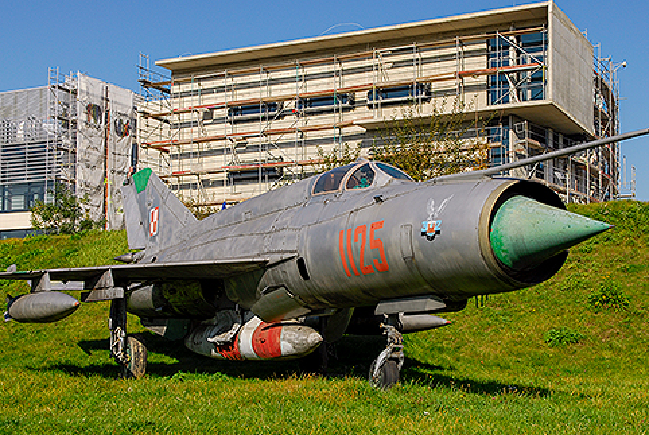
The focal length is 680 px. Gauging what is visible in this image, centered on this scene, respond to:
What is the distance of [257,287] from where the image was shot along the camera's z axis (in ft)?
44.1

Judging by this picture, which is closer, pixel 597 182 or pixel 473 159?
pixel 473 159

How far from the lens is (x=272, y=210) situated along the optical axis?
14.0 metres

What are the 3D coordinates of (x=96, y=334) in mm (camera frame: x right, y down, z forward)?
(-7172, 3681, 21295)

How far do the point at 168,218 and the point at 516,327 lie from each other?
1023cm

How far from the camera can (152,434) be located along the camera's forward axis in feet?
28.1

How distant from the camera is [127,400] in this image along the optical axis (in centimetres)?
1156

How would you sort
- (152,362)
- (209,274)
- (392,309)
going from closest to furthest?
1. (392,309)
2. (209,274)
3. (152,362)

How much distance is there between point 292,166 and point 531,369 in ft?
129

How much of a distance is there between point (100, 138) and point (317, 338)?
222 ft

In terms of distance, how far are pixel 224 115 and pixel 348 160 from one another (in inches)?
1177

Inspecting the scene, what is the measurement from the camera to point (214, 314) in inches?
624

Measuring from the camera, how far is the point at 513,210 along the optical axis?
914 cm

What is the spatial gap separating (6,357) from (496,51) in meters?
40.9

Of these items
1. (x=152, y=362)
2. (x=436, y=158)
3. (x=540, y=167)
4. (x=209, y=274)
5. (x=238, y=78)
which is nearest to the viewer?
(x=209, y=274)

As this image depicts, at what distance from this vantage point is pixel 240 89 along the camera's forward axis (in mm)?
58264

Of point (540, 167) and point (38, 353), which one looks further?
point (540, 167)

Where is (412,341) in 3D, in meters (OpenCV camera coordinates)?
(2.36, 3.32, 18.18)

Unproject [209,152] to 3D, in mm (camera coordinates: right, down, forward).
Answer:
(-10035, -5629, 59378)

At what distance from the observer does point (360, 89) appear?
52.1 metres

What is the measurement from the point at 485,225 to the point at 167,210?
1221 cm

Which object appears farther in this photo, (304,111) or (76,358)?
(304,111)

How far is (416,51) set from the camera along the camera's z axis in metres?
51.4
